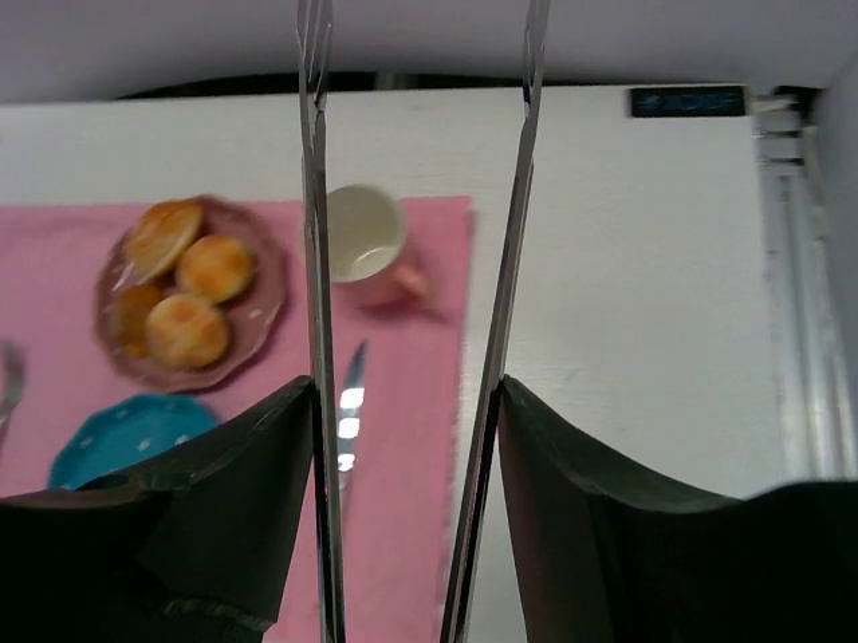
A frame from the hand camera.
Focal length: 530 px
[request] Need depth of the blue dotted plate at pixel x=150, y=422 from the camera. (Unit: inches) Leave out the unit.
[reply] 19.0
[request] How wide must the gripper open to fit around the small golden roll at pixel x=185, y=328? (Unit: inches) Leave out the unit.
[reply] 2.7
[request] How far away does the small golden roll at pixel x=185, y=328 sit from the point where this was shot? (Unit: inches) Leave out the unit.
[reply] 17.6
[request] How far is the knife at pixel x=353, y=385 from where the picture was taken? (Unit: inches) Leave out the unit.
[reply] 18.5
